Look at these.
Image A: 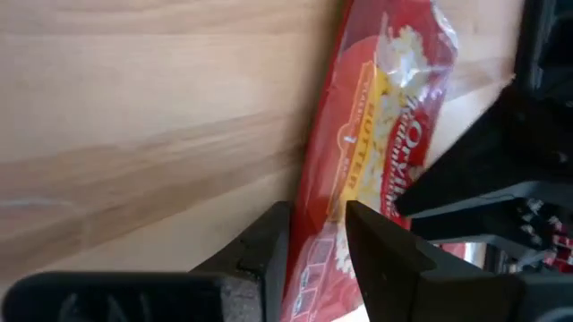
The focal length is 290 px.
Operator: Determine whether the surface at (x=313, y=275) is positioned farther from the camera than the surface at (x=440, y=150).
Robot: Nope.
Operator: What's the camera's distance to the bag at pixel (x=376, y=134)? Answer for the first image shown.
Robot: Its depth is about 11.9 cm.
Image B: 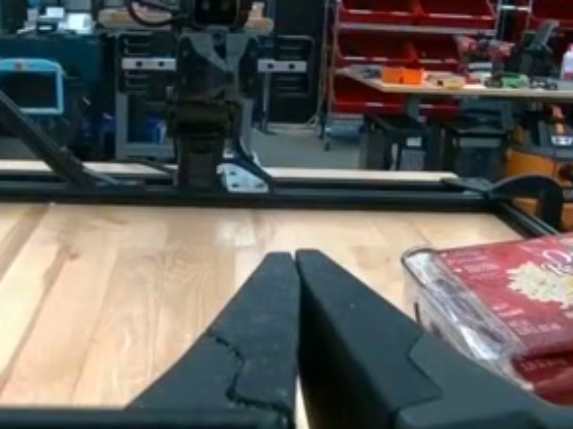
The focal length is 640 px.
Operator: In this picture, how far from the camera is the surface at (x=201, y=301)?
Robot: That's 53.0 cm.
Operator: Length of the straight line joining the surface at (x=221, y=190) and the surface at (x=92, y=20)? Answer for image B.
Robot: ~214.2 cm
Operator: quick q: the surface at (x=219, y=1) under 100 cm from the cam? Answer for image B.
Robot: Yep.
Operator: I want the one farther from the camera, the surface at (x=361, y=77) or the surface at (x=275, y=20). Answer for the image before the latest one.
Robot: The more distant is the surface at (x=361, y=77).
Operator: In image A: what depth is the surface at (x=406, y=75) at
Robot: It's 12.7 cm away.
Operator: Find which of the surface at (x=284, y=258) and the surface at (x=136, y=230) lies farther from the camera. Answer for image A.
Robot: It's the surface at (x=284, y=258).
